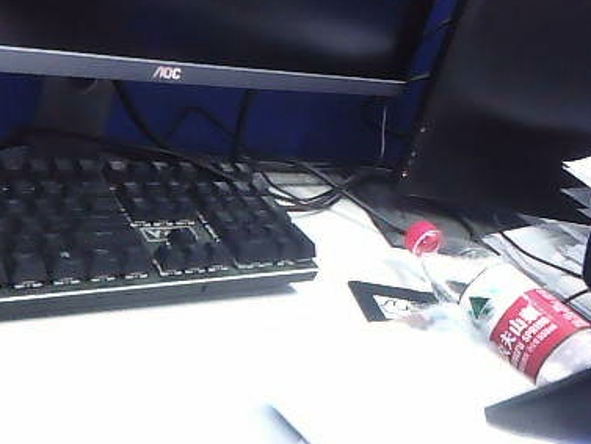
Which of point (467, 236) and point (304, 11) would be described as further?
point (467, 236)

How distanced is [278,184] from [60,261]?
35.2 centimetres

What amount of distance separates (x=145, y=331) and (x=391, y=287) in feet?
0.825

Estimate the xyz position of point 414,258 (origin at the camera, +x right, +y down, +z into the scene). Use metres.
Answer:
(0.119, 0.036, 0.712)

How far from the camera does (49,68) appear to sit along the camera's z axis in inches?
17.84

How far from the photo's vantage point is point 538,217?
0.825 metres

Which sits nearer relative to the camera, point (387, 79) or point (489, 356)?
point (489, 356)

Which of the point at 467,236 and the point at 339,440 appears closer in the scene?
the point at 339,440

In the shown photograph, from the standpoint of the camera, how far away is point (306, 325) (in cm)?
53.6

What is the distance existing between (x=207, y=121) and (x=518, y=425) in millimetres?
485

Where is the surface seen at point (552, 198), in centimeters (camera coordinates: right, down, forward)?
(29.0, -2.6, 81.6)

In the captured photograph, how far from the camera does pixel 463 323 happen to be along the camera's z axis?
0.590m

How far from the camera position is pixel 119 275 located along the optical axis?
466mm

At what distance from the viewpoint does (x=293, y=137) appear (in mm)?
799

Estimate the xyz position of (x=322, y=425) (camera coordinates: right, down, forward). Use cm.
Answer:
(1.6, 12.2, 42.5)

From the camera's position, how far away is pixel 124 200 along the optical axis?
52.7cm

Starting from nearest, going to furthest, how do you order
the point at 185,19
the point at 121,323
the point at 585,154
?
1. the point at 121,323
2. the point at 185,19
3. the point at 585,154

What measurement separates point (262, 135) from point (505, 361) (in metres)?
0.359

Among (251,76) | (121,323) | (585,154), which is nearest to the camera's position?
(121,323)

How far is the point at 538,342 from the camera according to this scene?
1.742ft

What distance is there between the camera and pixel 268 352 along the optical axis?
492 millimetres

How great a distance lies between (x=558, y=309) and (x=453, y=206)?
0.944ft

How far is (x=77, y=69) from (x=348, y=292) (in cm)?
28.5
